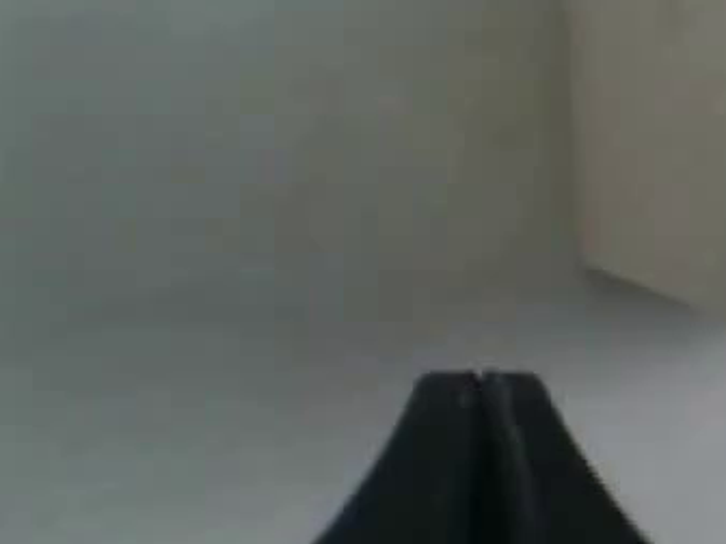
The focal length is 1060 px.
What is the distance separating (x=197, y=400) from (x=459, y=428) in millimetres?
84

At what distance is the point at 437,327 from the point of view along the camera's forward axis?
18.0 centimetres

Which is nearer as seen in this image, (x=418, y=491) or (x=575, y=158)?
(x=418, y=491)

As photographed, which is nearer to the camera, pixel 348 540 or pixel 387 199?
pixel 348 540

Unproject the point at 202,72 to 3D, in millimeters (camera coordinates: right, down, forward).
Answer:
(-26, -32, 172)

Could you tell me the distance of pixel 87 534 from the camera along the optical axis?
0.584ft

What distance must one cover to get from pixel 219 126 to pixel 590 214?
64 mm

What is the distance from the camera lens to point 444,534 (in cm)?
8.5

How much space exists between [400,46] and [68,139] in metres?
0.054

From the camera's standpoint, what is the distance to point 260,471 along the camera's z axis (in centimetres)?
18.0

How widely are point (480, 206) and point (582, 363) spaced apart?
0.033m

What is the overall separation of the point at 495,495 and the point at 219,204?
93mm

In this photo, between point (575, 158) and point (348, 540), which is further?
point (575, 158)

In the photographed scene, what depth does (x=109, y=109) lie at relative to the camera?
0.560ft

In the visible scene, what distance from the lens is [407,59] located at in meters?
0.175

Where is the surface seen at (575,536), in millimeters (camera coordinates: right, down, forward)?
(17, 20, 83)

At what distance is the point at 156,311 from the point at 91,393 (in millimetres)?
16

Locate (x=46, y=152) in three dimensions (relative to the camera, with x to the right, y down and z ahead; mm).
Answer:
(-49, -19, 170)

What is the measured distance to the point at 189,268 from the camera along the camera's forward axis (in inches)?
6.88

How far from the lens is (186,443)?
17.8 centimetres

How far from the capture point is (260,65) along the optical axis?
0.566 feet
